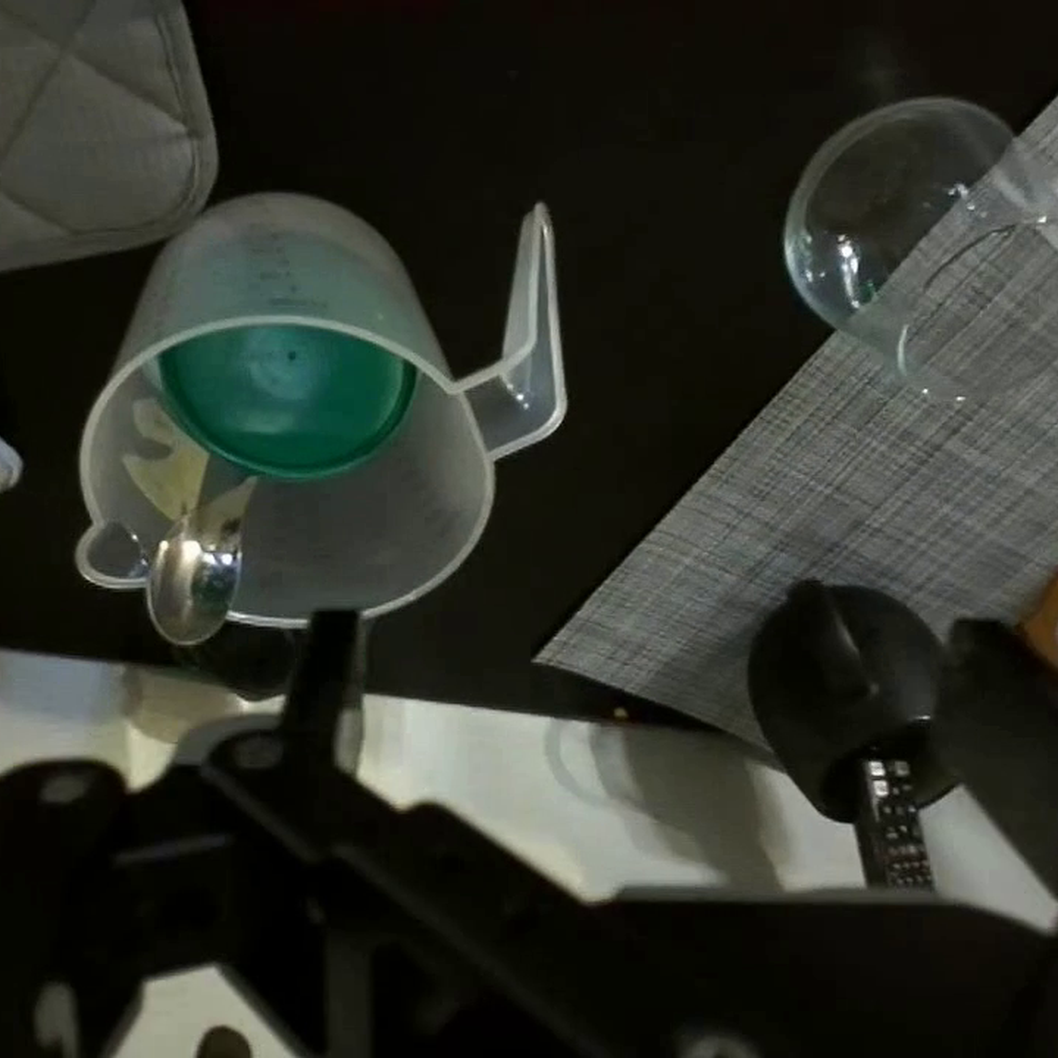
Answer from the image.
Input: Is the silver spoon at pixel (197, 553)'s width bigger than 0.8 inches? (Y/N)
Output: Y
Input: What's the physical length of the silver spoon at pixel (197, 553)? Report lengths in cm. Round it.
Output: approx. 5 centimeters
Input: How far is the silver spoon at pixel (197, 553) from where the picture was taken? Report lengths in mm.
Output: approx. 372 millimeters
